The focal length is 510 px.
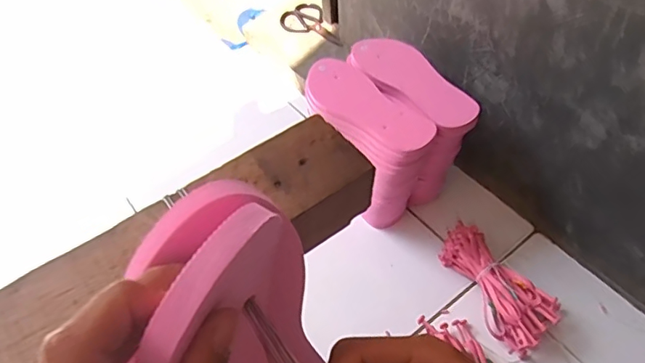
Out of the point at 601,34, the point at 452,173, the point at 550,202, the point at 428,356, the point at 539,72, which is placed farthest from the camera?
the point at 452,173

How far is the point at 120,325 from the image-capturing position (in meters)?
0.16

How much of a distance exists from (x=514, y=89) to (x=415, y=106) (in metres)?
0.15

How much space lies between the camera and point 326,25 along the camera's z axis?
45.42 inches

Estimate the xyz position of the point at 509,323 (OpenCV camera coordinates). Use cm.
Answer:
(26.6, 20.2, 72.9)

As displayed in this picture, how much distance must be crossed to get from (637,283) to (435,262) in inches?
11.66

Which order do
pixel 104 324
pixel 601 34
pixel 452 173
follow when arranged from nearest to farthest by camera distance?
pixel 104 324 < pixel 601 34 < pixel 452 173

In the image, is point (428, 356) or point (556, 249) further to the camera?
point (556, 249)

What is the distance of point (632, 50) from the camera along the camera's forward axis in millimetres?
596

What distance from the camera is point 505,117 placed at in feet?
2.68

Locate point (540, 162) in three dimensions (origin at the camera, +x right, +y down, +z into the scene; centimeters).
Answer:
(34.2, -2.9, 80.5)

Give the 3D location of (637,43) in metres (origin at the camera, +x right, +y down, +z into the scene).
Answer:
(0.360, -0.157, 0.587)

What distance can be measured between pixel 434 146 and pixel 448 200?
206 millimetres

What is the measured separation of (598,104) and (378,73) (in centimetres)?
32.0

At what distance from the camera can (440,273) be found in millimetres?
866

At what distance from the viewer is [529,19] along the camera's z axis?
2.264ft

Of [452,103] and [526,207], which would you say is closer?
[452,103]

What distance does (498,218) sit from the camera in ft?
2.97

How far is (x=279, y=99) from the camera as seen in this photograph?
45.39 inches

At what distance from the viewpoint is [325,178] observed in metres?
0.28

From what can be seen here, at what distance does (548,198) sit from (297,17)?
0.69 meters

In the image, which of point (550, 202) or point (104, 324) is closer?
point (104, 324)

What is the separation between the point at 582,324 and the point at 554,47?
0.41 meters
